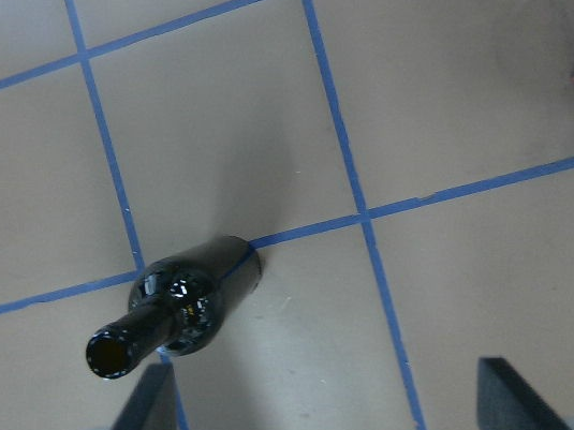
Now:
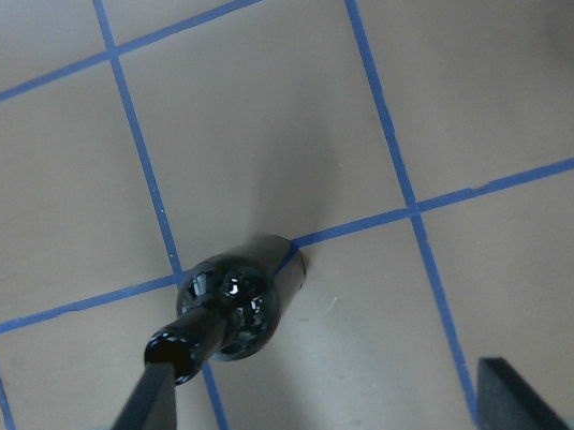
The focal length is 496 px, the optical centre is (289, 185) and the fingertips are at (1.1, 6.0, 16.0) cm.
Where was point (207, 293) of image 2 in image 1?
[156, 293]
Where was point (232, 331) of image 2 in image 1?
[176, 329]
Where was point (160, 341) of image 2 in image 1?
[100, 338]
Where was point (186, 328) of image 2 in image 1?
[127, 327]
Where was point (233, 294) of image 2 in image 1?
[180, 294]
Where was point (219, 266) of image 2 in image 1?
[169, 267]
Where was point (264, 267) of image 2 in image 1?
[212, 270]
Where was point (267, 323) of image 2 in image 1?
[213, 321]
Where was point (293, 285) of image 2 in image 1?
[247, 285]
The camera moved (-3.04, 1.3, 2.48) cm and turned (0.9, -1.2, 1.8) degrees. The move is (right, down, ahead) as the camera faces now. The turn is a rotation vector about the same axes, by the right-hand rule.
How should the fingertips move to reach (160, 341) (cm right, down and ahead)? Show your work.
In image 1: (100, 338)
Lens distortion: small
With the camera's turn undone = (100, 338) rotated by (-0.9, 1.2, -1.8) degrees = (116, 351)
Shift in x = 116 - 160 = -44 px
Pixels from centre = 116 - 289 = -173 px
Depth = (focal length * move right - pixels from centre * move ahead) / shift = (496 * (-3.04) - (-173) * 2.48) / (-44) = (-1507.84 - (-429.04)) / (-44) = -1078.8 / (-44) = 24.5 cm
Right of the camera = (x - centre x) * depth / focal length = (160 - 289) * 24.5 / 496 = -6.4 cm
Down from the camera = (y - centre y) * depth / focal length = (341 - 185) * 24.5 / 496 = 7.7 cm
Offset = (right, down, depth) - fingertips = (-6.4, 7.7, 24.5) - (1.1, 6.0, 16.0) = (-7.5, 1.7, 8.5) cm
Between the fingers? no
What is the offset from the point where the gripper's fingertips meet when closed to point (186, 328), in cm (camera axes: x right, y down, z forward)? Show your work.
In image 1: (127, 327)
Lens distortion: small
With the camera's turn undone = (127, 327) rotated by (-0.9, 1.2, -1.8) degrees = (142, 339)
Shift in x = 142 - 186 = -44 px
Pixels from centre = 142 - 289 = -147 px
Depth = (focal length * move right - pixels from centre * move ahead) / shift = (496 * (-3.04) - (-147) * 2.48) / (-44) = (-1507.84 - (-364.56)) / (-44) = -1143.28 / (-44) = 26.0 cm
Right of the camera = (x - centre x) * depth / focal length = (186 - 289) * 26.0 / 496 = -5.4 cm
Down from the camera = (y - centre y) * depth / focal length = (328 - 185) * 26.0 / 496 = 7.5 cm
Offset = (right, down, depth) - fingertips = (-5.4, 7.5, 26.0) - (1.1, 6.0, 16.0) = (-6.5, 1.5, 10.0) cm
Between the fingers? no
